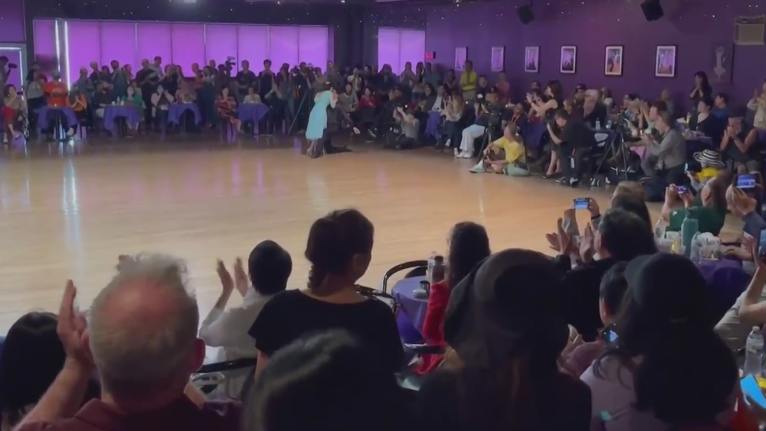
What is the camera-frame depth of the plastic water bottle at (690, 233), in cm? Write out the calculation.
Opposite edges: (693, 213), (683, 254)
True size across the line of sight ≈ 20.4 cm
Size in pixels = sqrt((693 - 683)^2 + (254 - 213)^2) = 42 px
Focal length ≈ 870 px
Depth = focal length * true size / size in pixels = 870 * 20.4 / 42 = 422.6 cm
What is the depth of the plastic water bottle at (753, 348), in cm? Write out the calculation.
Opposite edges: (757, 326), (752, 375)
True size across the line of sight ≈ 15.1 cm
Size in pixels = sqrt((757 - 752)^2 + (375 - 326)^2) = 49 px
Depth = focal length * true size / size in pixels = 870 * 15.1 / 49 = 268.1 cm
